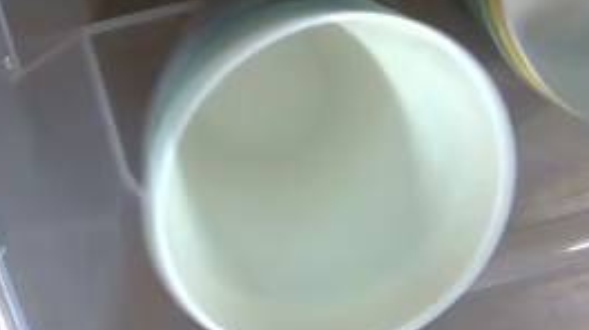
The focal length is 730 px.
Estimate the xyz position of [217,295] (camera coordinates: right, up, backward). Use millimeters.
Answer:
(-20, -32, -181)

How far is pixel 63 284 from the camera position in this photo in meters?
0.287

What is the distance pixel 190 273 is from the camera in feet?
0.567

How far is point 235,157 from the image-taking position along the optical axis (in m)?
0.263

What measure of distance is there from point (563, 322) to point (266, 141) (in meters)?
0.168

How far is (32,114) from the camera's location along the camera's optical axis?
0.261 m

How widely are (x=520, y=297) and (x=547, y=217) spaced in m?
0.039

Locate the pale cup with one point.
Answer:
(329, 168)

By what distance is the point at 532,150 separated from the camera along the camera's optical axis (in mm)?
304

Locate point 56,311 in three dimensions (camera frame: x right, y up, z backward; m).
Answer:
(-0.097, -0.060, -0.290)

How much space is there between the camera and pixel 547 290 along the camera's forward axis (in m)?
0.330

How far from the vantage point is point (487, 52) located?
285 mm

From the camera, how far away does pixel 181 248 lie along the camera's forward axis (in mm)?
171
